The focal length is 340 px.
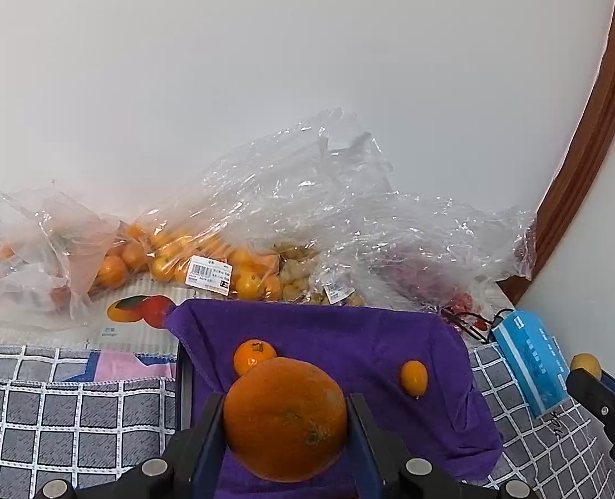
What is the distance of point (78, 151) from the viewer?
1.158 ft

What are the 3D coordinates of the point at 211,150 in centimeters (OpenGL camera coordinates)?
(-11.7, 12.9, -41.1)

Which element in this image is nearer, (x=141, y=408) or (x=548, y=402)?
(x=141, y=408)

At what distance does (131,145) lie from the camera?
1.227ft

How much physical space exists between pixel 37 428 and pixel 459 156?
2.116 ft

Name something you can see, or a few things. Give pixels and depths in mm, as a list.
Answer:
- purple cloth (347,335): 388 mm
- large orange (286,419): 87 mm

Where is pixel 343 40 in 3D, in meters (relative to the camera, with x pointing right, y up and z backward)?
(0.047, 0.261, -0.364)

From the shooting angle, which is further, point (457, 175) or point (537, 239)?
point (537, 239)

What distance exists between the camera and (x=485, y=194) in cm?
55.5

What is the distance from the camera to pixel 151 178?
16.04 inches

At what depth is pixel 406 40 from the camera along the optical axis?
37.5cm

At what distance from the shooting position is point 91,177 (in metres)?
0.38

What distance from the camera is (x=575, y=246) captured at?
21.61 inches

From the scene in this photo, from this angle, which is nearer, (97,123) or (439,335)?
(97,123)

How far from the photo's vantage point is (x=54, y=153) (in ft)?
1.12

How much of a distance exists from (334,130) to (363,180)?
78mm

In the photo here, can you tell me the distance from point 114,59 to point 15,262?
0.808ft

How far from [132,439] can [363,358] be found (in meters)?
0.26
